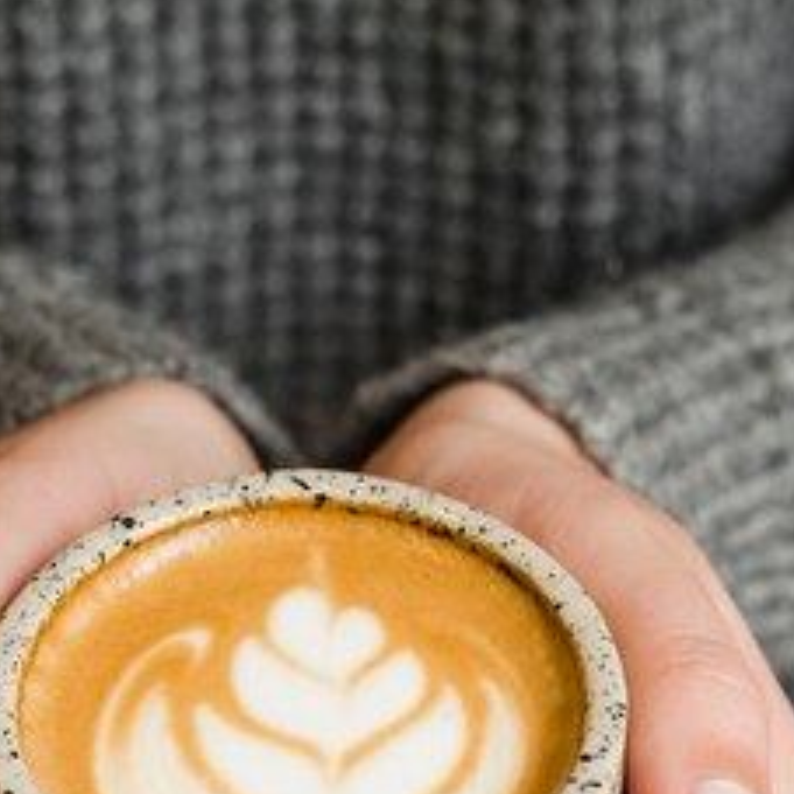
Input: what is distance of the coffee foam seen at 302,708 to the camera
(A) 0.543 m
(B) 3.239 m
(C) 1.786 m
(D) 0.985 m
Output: A
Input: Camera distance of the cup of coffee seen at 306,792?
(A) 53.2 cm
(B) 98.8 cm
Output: A
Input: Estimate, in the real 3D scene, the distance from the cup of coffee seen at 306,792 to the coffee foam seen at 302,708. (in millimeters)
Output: 15 mm
